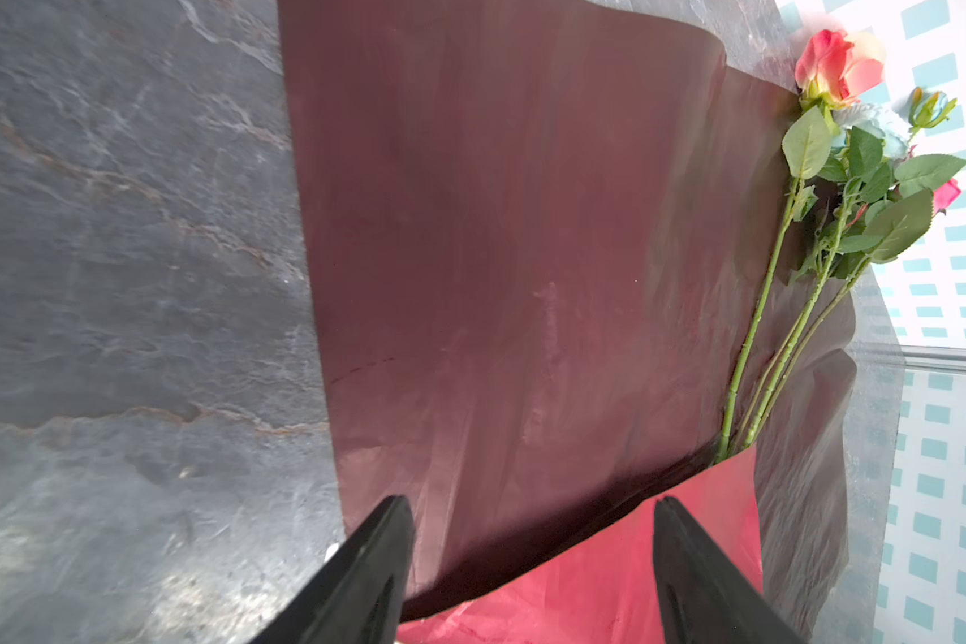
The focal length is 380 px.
Input: Which way, right or left, is the correct direction to pan the camera to centre the broad serrated leaf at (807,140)?
1. right
2. left
Output: 1. right
Input: Suppose the photo fades out column by column, beginning on the right. Is the broad serrated leaf gone before the middle of the picture?
1. no
2. yes
Output: 2. yes
